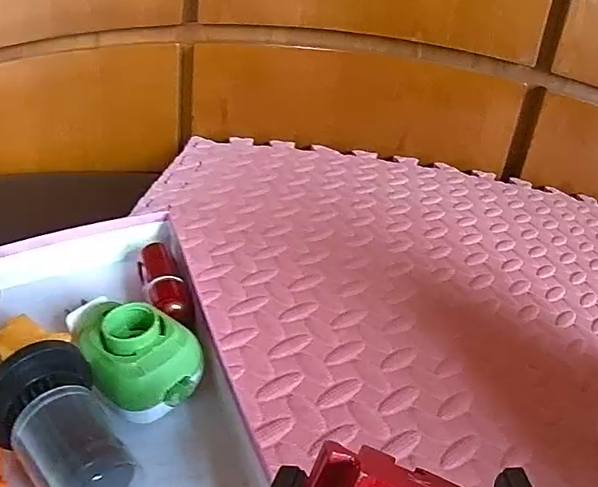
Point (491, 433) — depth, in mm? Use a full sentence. Point (491, 433) appears at a camera distance of 227 mm.
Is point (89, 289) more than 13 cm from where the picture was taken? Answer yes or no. yes
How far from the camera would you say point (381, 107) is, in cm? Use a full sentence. The distance from the camera to point (381, 107) is 52.4 cm.
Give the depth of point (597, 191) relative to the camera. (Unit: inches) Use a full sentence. The range from the camera to point (597, 191) is 20.9 in.
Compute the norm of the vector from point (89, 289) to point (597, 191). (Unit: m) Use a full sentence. A string stretched from point (89, 289) to point (597, 191) would measure 0.561 m.
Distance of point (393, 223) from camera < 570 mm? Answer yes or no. yes
